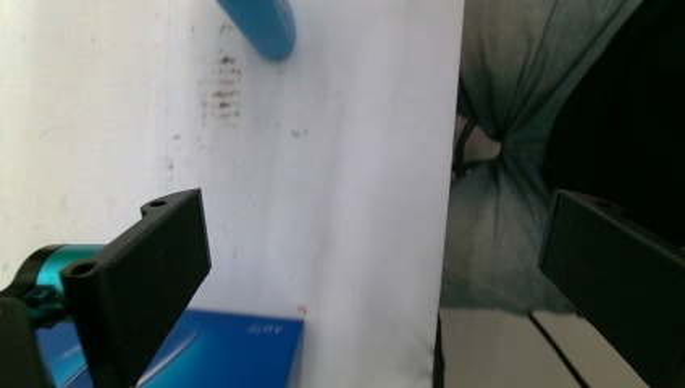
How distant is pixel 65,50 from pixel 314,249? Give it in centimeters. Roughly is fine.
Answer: roughly 33 centimetres
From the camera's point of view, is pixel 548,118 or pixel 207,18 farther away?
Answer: pixel 548,118
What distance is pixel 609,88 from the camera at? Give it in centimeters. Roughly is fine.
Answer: roughly 35 centimetres
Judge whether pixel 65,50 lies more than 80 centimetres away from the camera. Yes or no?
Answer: no
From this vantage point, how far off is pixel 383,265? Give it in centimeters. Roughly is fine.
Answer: roughly 37 centimetres
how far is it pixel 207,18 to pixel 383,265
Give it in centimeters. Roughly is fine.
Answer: roughly 31 centimetres
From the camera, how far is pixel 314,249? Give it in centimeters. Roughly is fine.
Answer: roughly 37 centimetres
